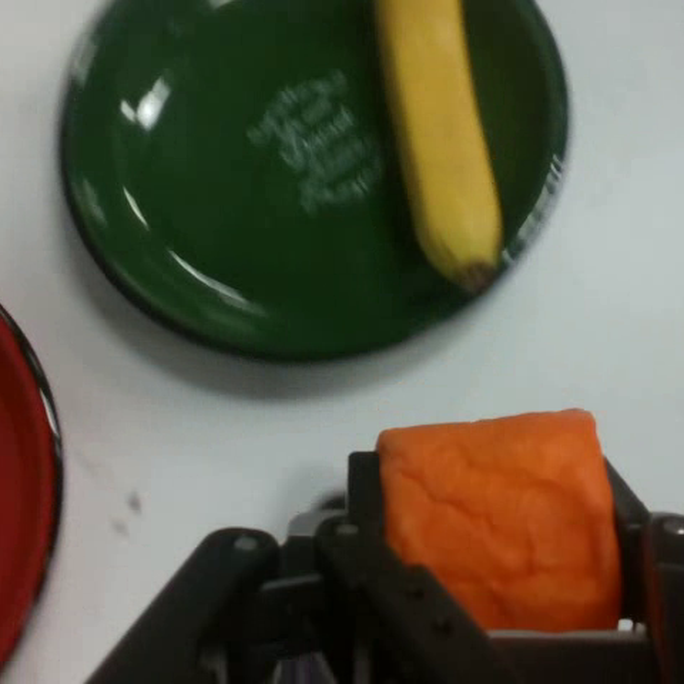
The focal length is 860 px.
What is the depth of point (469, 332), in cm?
38.4
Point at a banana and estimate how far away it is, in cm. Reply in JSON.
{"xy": [445, 164], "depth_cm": 35.4}
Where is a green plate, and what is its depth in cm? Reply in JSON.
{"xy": [237, 195], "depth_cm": 39.5}
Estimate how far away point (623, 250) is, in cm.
39.0
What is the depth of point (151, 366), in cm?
38.6
